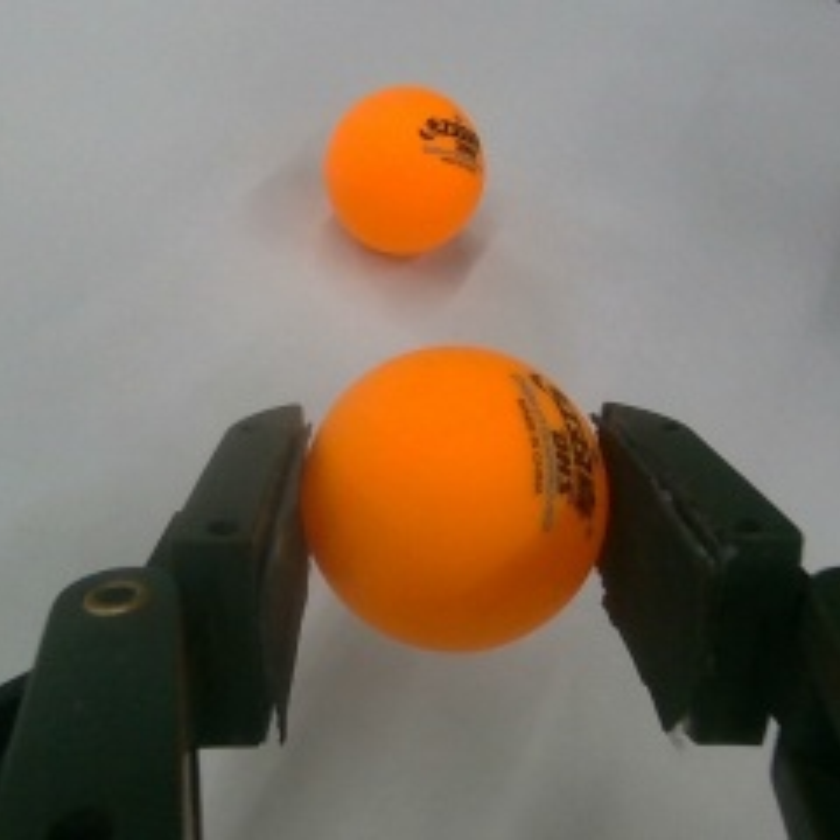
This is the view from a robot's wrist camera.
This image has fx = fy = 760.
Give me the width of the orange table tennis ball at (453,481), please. 0.03 m
